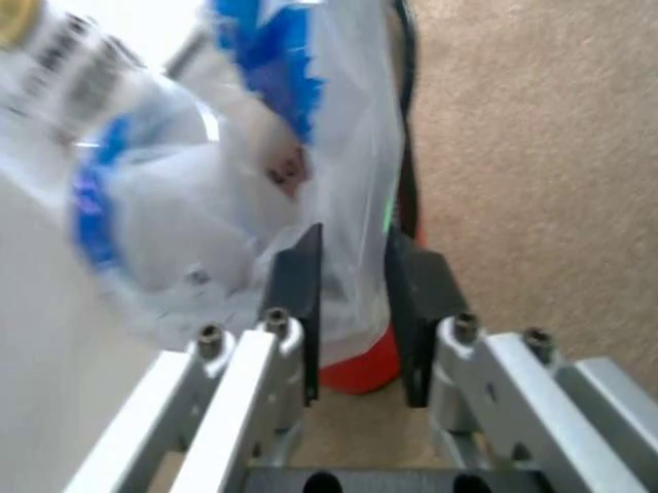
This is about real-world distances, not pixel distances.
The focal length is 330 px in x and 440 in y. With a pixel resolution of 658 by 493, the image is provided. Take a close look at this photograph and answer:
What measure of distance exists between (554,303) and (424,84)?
36.4 cm

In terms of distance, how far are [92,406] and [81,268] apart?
13.8 centimetres

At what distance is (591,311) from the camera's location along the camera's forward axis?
1.023ft

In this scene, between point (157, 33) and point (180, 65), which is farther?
point (157, 33)

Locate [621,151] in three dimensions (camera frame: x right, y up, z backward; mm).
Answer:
(323, 83, -362)

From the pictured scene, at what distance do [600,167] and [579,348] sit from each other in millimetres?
166

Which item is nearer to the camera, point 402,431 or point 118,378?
point 402,431

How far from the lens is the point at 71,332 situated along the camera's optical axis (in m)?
0.42

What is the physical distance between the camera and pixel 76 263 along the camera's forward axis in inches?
16.44

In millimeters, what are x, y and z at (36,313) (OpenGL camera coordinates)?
(-339, -54, -388)

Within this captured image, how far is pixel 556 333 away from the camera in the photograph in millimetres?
318

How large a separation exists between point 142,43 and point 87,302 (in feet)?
0.91

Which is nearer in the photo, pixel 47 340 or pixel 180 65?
pixel 180 65

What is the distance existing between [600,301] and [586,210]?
0.08 m

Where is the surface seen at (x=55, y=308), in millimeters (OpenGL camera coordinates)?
(-329, -52, -402)

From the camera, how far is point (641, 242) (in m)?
0.32

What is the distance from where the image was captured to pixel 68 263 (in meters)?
0.41

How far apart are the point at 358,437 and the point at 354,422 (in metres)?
0.01

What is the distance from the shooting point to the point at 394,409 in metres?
0.36

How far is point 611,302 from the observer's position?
30.8cm

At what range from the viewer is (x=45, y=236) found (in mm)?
393
